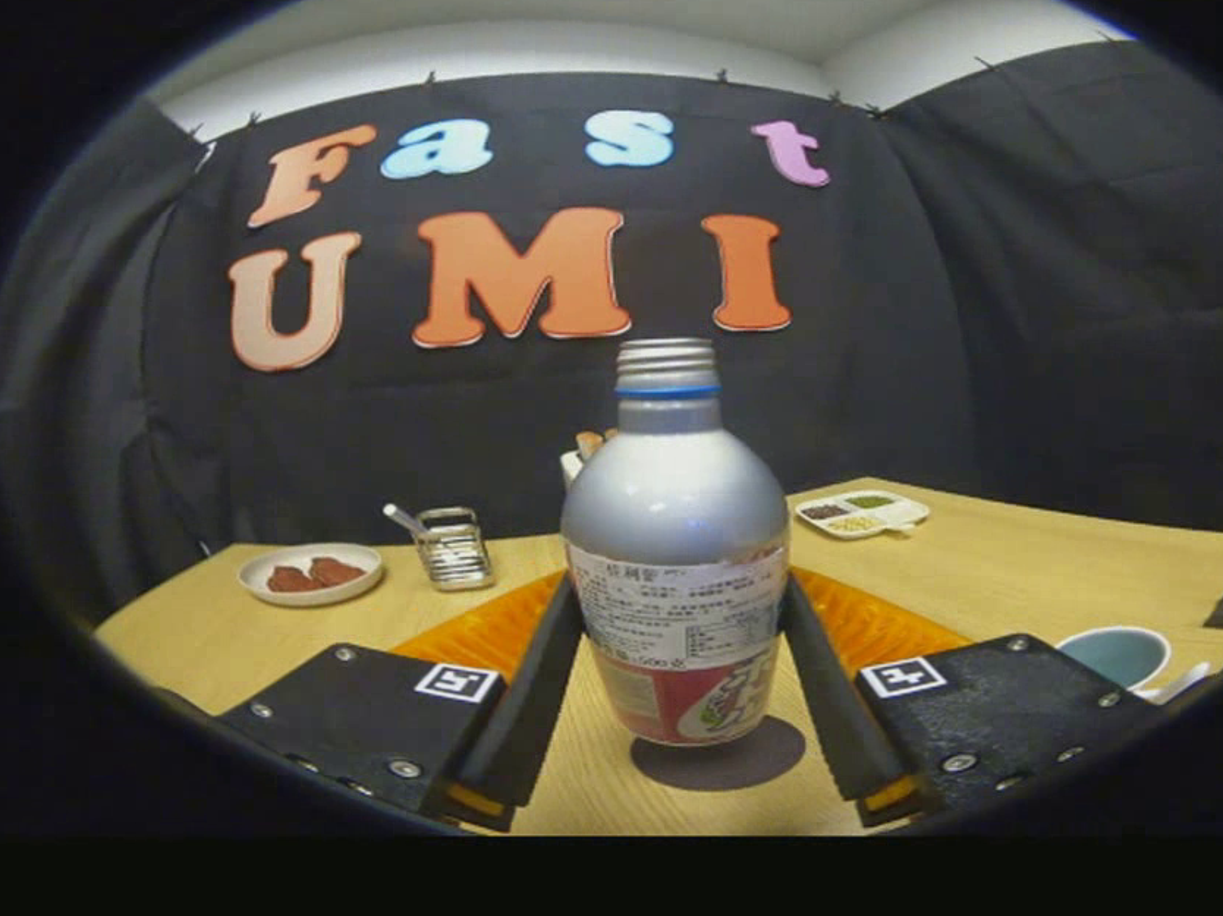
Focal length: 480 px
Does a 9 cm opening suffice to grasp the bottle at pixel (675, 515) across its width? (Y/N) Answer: Y
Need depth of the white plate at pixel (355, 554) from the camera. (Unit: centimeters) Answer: about 54.5 cm
